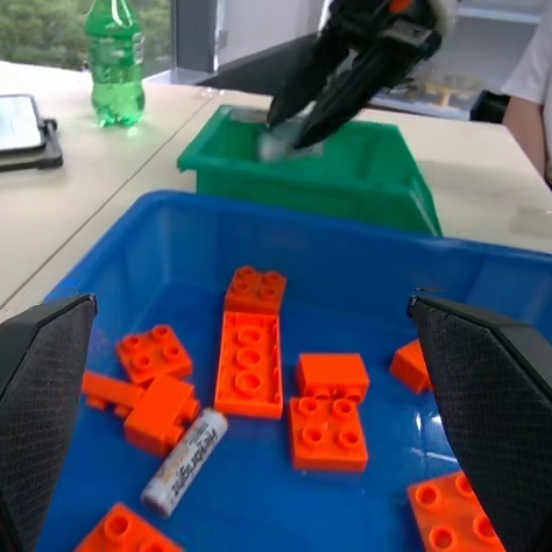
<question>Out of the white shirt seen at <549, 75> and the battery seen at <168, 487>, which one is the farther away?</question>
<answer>The white shirt is the more distant one.</answer>
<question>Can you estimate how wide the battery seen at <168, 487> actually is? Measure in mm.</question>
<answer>Close to 13 mm.</answer>
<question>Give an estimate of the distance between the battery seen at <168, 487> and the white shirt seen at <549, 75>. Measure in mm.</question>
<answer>Somewhere around 1044 mm.</answer>
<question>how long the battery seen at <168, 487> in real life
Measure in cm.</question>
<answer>4.7 cm end to end.</answer>
